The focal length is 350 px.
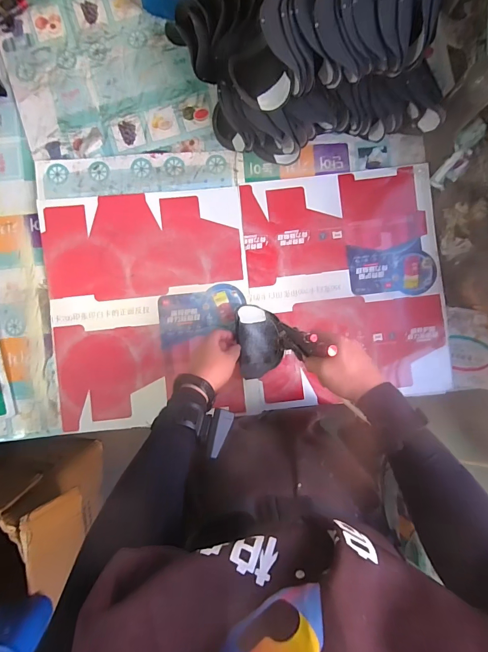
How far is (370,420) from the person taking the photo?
462mm

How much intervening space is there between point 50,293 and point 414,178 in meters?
0.786

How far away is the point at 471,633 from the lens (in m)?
0.227

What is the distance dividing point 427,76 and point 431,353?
0.519 meters

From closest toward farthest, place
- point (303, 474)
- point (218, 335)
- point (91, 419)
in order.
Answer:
point (303, 474)
point (218, 335)
point (91, 419)

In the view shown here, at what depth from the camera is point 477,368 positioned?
0.729m

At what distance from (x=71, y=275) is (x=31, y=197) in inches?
6.92

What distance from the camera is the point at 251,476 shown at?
43.8 centimetres

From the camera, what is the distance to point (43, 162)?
2.357 feet

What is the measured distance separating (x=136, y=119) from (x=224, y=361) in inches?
21.67

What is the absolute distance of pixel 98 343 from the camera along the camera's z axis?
28.20 inches

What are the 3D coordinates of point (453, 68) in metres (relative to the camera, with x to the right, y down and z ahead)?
(0.442, -0.540, 0.744)

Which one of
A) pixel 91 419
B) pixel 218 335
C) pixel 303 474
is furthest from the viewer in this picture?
pixel 91 419

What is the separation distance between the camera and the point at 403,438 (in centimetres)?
42.1

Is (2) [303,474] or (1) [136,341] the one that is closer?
(2) [303,474]

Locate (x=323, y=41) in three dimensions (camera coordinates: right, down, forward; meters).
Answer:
(0.124, -0.442, 0.549)

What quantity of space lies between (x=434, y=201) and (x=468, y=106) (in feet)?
0.572

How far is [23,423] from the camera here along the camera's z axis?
71.4 centimetres

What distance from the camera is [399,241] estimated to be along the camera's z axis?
0.748 m

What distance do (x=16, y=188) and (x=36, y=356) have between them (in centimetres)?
34.3

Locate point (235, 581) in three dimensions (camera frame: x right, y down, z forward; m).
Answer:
(-0.007, 0.198, 0.275)

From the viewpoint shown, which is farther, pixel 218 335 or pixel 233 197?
pixel 233 197
